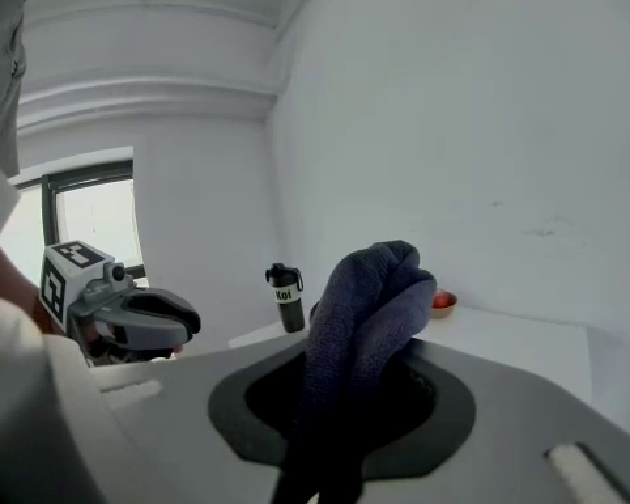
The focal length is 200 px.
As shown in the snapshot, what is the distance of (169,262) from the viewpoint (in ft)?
4.467

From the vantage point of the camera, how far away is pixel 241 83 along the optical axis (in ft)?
3.594

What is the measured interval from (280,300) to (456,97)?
0.806 metres

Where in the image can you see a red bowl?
[443,300]

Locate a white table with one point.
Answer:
(523, 346)

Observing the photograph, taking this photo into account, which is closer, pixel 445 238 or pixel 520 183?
pixel 520 183

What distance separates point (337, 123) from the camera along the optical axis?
2.761ft

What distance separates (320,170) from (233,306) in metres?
1.284

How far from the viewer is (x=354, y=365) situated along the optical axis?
7.2cm

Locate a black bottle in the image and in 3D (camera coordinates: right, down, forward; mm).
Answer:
[282,299], at (-97, 140, 590)

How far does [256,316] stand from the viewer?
171.1 centimetres

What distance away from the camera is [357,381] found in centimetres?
6.9

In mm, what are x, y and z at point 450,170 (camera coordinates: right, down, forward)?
(400, -241, 474)

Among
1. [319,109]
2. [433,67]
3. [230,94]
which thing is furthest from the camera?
[230,94]

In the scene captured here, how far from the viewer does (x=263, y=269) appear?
1.712 metres

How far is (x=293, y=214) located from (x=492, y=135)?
126.3cm

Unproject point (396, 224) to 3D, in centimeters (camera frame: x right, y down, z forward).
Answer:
(30.9, -10.3, 70.0)

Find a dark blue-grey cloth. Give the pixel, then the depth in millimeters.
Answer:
(367, 305), 86 millimeters

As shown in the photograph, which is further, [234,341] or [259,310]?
[259,310]

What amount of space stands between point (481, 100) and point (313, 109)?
90.2cm

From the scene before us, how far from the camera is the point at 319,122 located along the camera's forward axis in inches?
37.58
